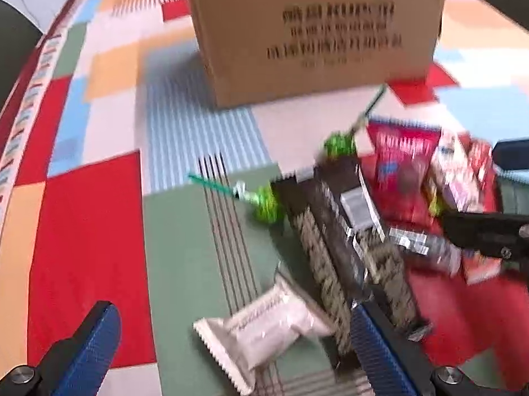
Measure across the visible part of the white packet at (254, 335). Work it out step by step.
Physical span: about 6.1 cm
Edges: (216, 363), (308, 297)
Span in the image = sqrt((308 - 216)^2 + (363 - 297)^2) = 113 px
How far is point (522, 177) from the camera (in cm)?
22.9
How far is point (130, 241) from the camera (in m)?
0.245
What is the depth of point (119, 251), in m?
0.240
